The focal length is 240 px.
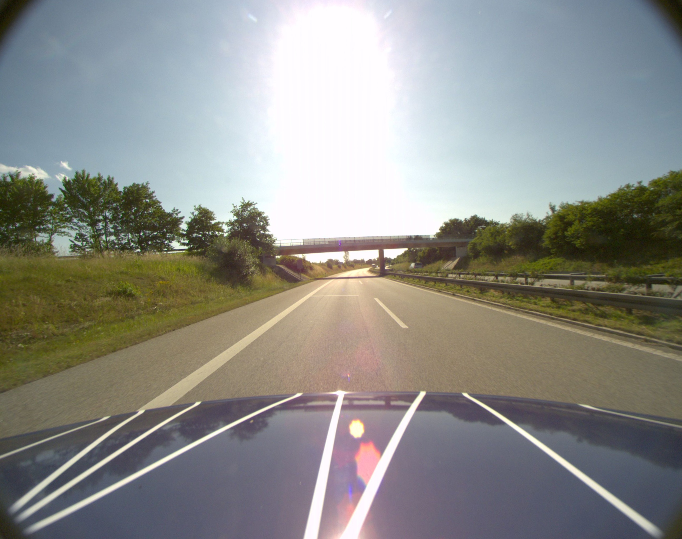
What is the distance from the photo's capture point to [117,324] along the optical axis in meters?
8.77

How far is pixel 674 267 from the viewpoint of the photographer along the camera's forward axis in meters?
16.9

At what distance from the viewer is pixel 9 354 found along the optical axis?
5885mm

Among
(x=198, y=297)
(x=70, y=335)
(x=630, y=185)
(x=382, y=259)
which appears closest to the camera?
(x=70, y=335)

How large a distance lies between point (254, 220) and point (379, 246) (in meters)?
25.9

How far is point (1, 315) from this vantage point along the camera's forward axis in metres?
6.68

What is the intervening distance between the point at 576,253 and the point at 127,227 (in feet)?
169

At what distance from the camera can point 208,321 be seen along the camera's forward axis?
8015mm

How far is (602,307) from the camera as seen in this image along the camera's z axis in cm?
563

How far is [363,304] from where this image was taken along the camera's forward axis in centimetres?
1093

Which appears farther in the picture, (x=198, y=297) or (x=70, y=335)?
(x=198, y=297)

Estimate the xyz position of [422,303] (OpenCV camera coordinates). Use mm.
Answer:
(3546, 1386, 10639)

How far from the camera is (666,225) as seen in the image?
18.9 m

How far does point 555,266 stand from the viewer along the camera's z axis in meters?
26.6

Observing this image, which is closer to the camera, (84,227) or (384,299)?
(384,299)

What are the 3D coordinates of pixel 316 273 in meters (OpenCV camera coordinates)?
(-6.20, 0.31, 57.59)

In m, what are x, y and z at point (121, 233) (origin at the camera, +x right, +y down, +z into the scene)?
(-26.35, -4.63, 28.62)

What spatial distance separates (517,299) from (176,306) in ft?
50.3

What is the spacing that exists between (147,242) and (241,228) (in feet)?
38.7

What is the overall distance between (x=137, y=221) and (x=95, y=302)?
2830 centimetres

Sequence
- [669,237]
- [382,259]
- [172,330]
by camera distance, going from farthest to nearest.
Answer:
1. [382,259]
2. [669,237]
3. [172,330]

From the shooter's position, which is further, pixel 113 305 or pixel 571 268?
pixel 571 268

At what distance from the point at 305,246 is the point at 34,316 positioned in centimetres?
3630
